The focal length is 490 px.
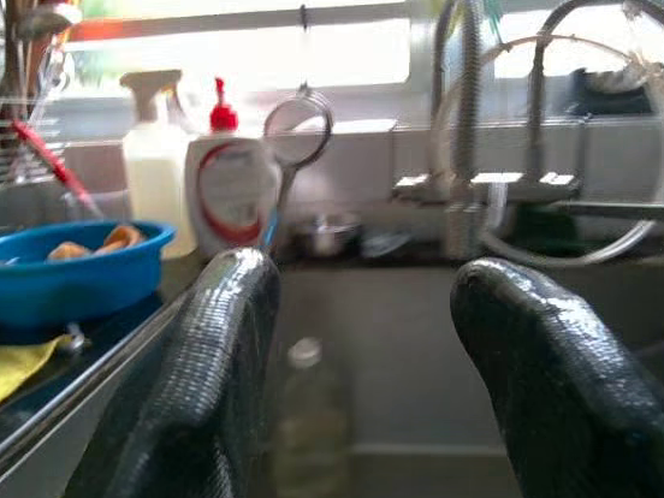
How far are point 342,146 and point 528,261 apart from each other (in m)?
0.225

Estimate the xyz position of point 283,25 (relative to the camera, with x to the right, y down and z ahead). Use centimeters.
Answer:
(-5.3, -24.4, 52.5)

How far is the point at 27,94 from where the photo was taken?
0.488 meters

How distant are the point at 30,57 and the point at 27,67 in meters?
0.011

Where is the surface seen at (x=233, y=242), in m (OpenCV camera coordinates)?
(-0.099, -0.007, 0.494)

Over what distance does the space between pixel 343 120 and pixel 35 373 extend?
0.430 m

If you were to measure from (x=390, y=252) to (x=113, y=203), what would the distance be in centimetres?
30.3

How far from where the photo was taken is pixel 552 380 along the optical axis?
0.211 feet

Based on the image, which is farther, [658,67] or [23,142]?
[23,142]

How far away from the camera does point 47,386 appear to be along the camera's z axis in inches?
10.99

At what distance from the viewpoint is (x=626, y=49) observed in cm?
42.1

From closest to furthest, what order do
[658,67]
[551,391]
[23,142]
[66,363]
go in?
[551,391]
[66,363]
[658,67]
[23,142]

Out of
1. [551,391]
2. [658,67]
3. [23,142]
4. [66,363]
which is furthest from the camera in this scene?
[23,142]

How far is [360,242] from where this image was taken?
1.654ft

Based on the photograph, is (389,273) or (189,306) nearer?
(189,306)

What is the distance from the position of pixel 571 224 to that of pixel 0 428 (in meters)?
0.505

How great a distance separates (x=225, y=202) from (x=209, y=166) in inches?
1.52

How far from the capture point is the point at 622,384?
0.187 feet

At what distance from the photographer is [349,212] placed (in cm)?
53.7

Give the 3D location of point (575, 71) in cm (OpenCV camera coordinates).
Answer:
(27.4, -20.0, 53.4)

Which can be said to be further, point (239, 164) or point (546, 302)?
point (239, 164)

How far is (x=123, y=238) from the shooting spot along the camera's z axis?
438 millimetres

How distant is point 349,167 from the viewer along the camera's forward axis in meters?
0.526
